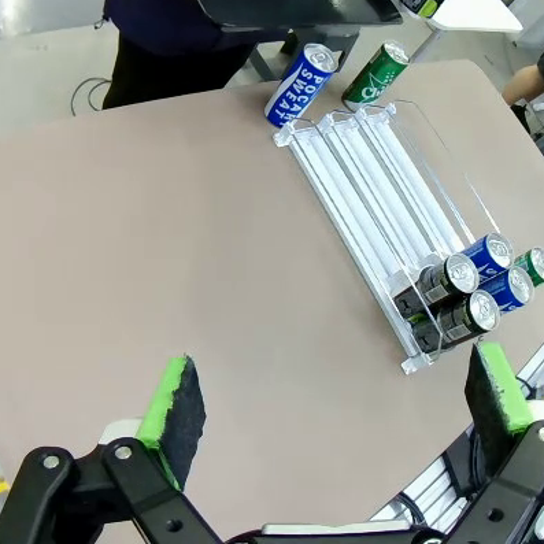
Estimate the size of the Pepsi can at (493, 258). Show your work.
Actual size ≈ 5.1 cm
Edge pixels: (479, 238), (502, 271)
Size in the image = √((502 - 479)² + (271 - 238)²) = 40 px
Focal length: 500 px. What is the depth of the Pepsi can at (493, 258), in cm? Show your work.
Distance from the camera = focal length × actual size / size in the image = 500 × 5.1 / 40 = 63.8 cm
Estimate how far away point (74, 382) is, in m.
0.443
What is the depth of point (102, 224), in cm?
53.2
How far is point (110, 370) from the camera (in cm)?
46.7
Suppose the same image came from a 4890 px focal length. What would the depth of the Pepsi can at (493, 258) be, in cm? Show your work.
Distance from the camera = focal length × actual size / size in the image = 4890 × 5.1 / 40 = 623.5 cm
